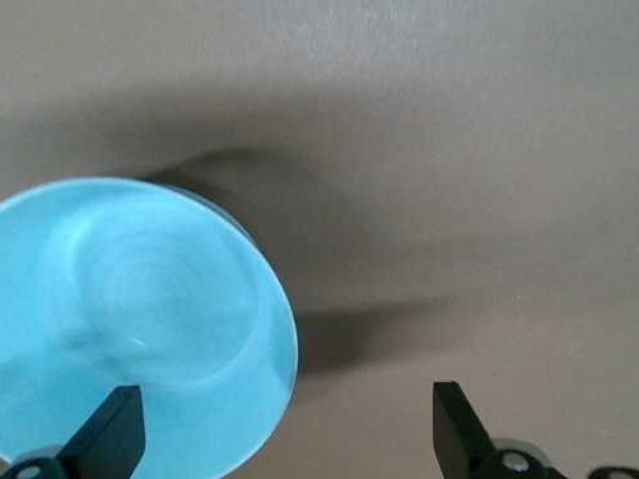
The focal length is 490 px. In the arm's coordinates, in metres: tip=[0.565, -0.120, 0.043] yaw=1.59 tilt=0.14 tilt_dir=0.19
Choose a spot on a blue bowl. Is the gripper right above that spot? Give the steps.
Blue bowl: pixel (87, 287)
Where the gripper would land: (290, 367)
Offset right in the image: about -0.085 m
Offset up in the image: about 0.021 m
Image right, in the arm's axes = (cos(yaw), sin(yaw)) = (cos(1.59), sin(1.59)) = (-0.019, 1.000)
Image up, in the arm's axes = (-sin(yaw), cos(yaw)) = (-1.000, -0.019)
Move = offset right * image right + offset up * image up = -0.085 * (-0.019, 1.000) + 0.021 * (-1.000, -0.019) = (-0.019, -0.085) m
Target = tip + move = (0.565, -0.120) + (-0.019, -0.085) = (0.546, -0.205) m
Distance to move = sqrt((-0.019)^2 + (-0.085)^2) = 0.087 m
Lined up (within 0.02 m)? 0.087 >= 0.02, so no
